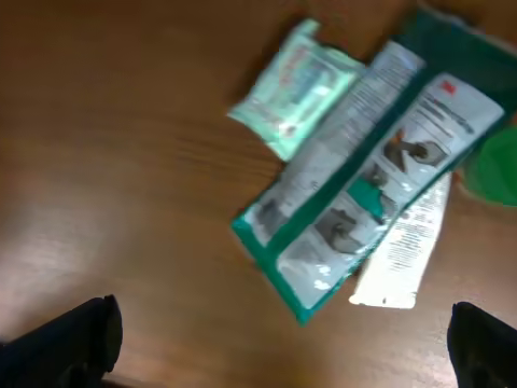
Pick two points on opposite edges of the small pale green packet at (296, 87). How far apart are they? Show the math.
True size ≈ 11.1 cm
Endpoints: (259, 133), (329, 48)
Apparent size = √((329 - 259)² + (133 - 48)²) = 110 px
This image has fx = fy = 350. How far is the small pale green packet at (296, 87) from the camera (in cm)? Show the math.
Distance = focal length × true size / apparent size = 350 × 11.1 / 110 = 35.3 cm
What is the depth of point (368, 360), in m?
0.396
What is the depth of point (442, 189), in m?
0.328
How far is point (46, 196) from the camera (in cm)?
45.8
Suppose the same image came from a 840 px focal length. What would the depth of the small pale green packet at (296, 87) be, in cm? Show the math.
Distance = focal length × true size / apparent size = 840 × 11.1 / 110 = 84.8 cm
